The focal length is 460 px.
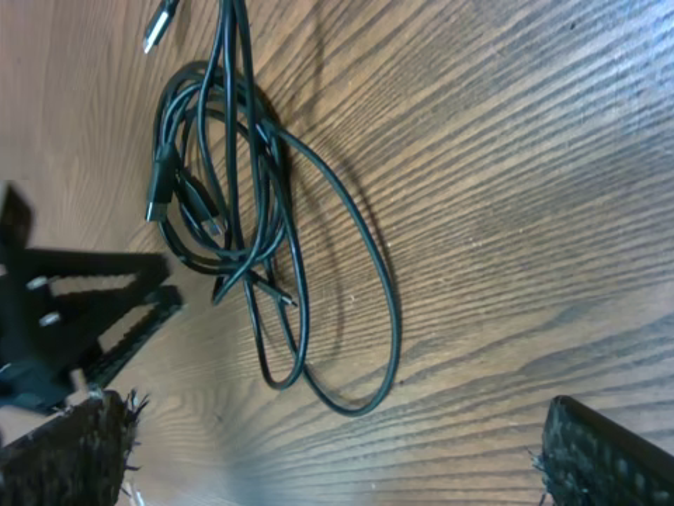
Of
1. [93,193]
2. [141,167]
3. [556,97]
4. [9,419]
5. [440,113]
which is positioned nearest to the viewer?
[556,97]

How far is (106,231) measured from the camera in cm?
49.7

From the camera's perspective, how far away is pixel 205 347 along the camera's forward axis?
0.397 meters

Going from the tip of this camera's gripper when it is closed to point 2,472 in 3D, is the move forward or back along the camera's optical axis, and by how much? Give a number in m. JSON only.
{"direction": "back", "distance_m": 0.032}

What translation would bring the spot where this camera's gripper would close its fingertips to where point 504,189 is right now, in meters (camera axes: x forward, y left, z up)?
(0.065, -0.058, 0.057)

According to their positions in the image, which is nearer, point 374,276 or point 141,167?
point 374,276

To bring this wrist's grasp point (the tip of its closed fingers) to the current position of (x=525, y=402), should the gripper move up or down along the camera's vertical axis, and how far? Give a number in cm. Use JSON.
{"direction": "down", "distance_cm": 2.5}

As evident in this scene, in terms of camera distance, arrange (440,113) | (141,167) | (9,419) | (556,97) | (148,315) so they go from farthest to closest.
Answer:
(9,419) → (141,167) → (148,315) → (440,113) → (556,97)

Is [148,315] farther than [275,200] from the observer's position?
Yes

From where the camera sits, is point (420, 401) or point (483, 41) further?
point (420, 401)

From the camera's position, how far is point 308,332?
26.4 centimetres

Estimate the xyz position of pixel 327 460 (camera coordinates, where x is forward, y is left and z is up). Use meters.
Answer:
(0.306, 0.006, -0.139)

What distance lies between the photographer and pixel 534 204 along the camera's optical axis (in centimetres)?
15.4

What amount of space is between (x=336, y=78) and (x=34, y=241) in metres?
0.815

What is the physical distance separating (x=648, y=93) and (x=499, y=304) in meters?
0.086

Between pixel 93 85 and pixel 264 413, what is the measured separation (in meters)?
0.319

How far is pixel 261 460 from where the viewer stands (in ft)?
1.255

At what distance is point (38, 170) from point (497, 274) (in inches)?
26.46

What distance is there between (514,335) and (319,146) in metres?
0.122

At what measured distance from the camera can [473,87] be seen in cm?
15.7

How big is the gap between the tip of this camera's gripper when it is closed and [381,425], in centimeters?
17.1

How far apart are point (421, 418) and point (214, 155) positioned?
199 millimetres

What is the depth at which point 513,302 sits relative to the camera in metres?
0.172

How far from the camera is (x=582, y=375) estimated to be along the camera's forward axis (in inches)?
6.32

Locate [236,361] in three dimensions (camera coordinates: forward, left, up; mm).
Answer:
(361, 79, -86)

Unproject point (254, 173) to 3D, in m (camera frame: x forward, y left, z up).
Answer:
(0.244, 0.044, 0.042)

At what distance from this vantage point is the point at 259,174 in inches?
9.64
